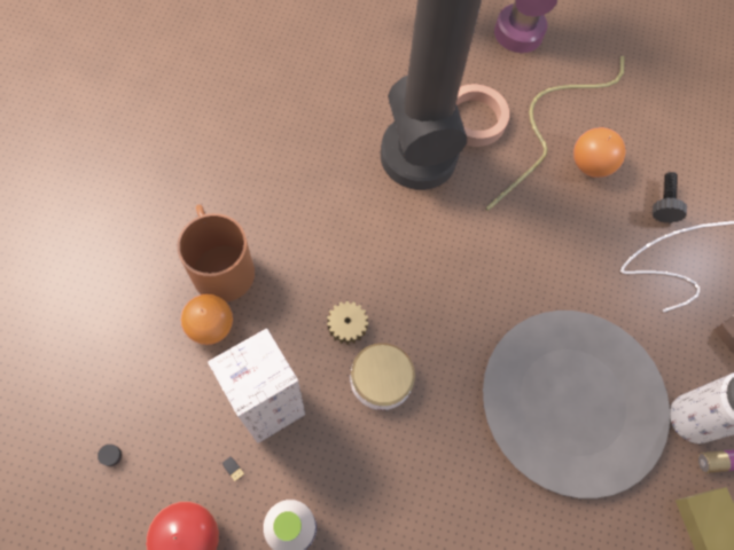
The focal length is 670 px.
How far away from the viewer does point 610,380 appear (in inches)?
36.20

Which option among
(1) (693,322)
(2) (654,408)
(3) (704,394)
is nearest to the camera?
(3) (704,394)

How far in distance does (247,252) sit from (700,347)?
0.650 meters

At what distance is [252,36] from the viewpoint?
3.673ft

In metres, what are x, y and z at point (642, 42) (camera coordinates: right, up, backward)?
(0.479, 0.403, -1.155)

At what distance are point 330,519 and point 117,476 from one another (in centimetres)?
27.6

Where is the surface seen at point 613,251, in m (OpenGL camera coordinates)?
(0.369, 0.035, -1.000)

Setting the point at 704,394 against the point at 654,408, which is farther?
the point at 654,408

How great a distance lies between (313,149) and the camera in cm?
104.2

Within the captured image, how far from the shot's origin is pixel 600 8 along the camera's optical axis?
3.872 ft

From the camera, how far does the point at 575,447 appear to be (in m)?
0.883

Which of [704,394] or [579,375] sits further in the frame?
[579,375]

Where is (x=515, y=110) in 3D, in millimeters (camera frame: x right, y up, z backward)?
(243, 269, -1088)

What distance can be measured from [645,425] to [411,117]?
521 millimetres

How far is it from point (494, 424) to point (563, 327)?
17.5cm

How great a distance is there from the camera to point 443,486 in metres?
0.860

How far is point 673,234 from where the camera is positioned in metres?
1.013

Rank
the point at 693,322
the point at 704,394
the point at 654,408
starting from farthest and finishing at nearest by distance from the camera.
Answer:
the point at 693,322
the point at 654,408
the point at 704,394

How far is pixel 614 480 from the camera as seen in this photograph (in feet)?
2.819

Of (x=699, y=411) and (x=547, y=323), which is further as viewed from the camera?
(x=547, y=323)

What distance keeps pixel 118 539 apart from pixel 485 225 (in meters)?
0.656

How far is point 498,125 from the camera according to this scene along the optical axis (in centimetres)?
104.7

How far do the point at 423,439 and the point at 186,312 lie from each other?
0.355m
